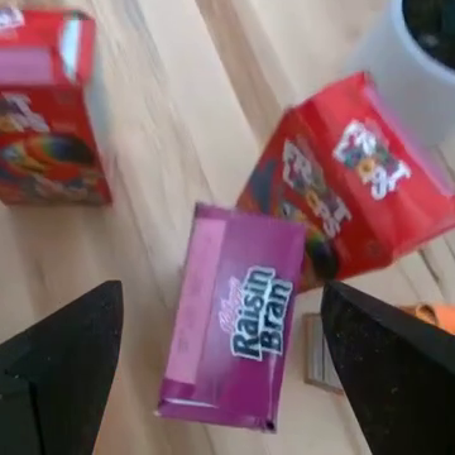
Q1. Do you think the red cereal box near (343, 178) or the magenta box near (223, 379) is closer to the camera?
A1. The magenta box

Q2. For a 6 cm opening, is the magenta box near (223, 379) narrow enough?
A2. Yes

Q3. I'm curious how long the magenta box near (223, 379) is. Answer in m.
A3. 0.064 m

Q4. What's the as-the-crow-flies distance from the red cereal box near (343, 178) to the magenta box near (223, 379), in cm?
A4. 8.7 cm

